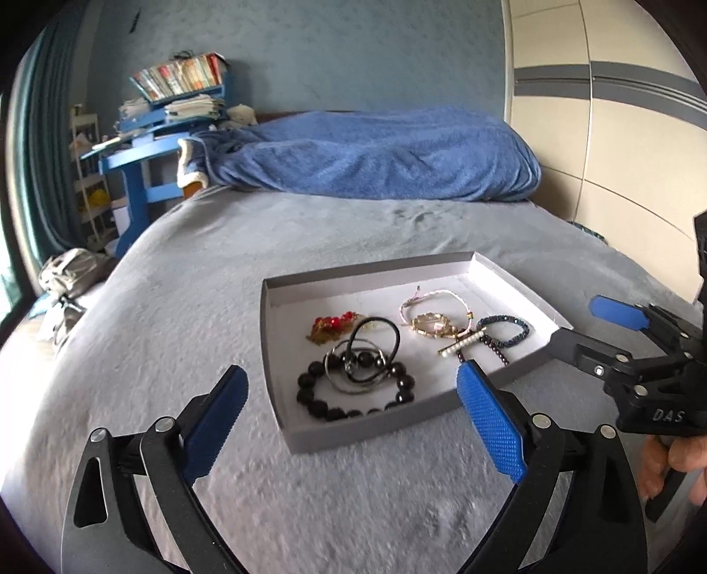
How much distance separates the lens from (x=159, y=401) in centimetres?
17.8

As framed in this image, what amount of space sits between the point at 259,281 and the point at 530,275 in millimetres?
437

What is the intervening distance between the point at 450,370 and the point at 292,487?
6.43 inches

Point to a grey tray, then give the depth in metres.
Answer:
(376,431), 0.167 metres

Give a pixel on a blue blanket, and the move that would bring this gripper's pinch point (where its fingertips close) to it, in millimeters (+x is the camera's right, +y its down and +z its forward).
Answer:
(376, 155), offset (77, -508, 725)

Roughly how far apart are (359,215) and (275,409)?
52.8 centimetres

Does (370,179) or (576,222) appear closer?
(370,179)

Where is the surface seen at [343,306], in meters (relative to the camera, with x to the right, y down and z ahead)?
(-0.012, 0.016, 0.308)

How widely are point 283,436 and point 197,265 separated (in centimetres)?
35.2

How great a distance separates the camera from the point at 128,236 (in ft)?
4.071

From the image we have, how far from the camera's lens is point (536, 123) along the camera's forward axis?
1.252 m

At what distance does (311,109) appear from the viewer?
54.03 inches

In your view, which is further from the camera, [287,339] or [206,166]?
[206,166]

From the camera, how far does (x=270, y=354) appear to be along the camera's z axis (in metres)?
0.216

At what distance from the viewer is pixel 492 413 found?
7.8 cm

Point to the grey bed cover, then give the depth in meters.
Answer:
(221,265), 0.394 meters

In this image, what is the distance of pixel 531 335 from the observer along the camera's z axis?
26.1 cm

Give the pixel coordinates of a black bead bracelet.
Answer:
(354,413)

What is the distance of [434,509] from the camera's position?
0.407ft

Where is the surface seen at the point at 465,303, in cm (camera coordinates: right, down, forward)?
(13.7, 1.4, 31.4)

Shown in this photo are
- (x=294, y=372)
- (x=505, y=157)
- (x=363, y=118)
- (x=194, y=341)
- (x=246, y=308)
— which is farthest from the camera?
(x=363, y=118)
